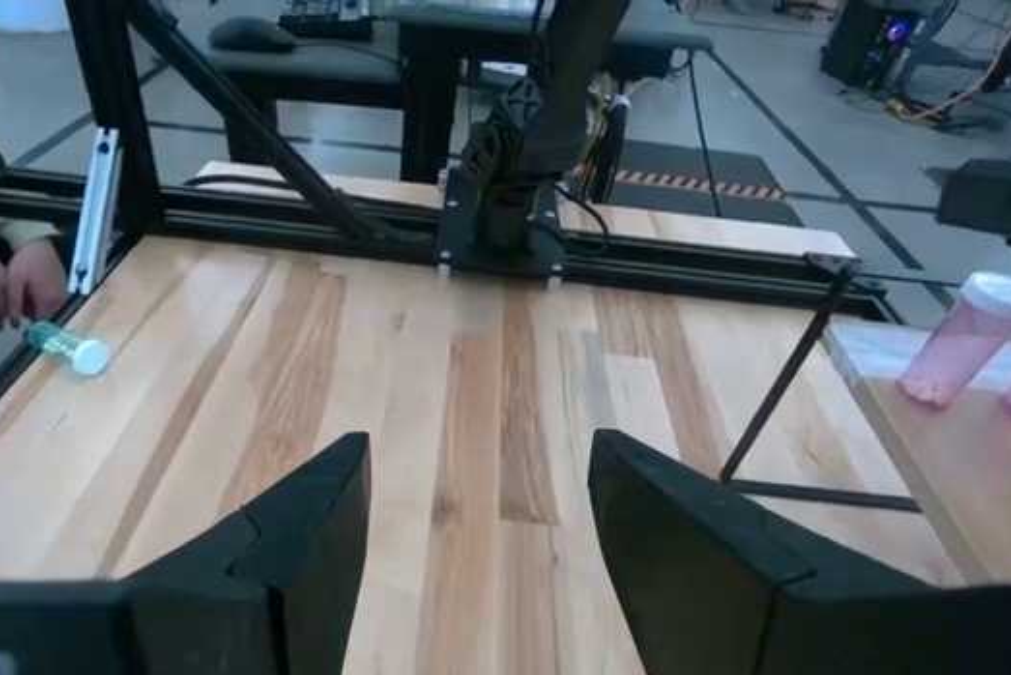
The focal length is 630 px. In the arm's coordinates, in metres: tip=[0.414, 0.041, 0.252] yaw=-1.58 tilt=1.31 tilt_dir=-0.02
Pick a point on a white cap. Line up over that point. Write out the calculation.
White cap: pixel (998, 293)
Going straight down, the gripper lands: below the picture
Offset right in the picture ≈ 0.233 m
Offset up in the picture ≈ 0.150 m
Picture right, in the arm's axes = (cos(yaw), sin(yaw)) = (cos(-1.58), sin(-1.58)) = (-0.009, -1.000)
Picture up, in the arm's axes = (-sin(yaw), cos(yaw)) = (1.000, -0.009)
Move = offset right × picture right + offset up × picture up = 0.233 × (-0.009, -1.000) + 0.150 × (1.000, -0.009) = (0.148, -0.234) m
Target = tip + move = (0.414, 0.041) + (0.148, -0.234) = (0.562, -0.193) m
Distance to move = √(0.148² + (-0.234)²) = 0.277 m
Lined up to begin with (within 0.02 m)? 0.277 ≥ 0.02, so no
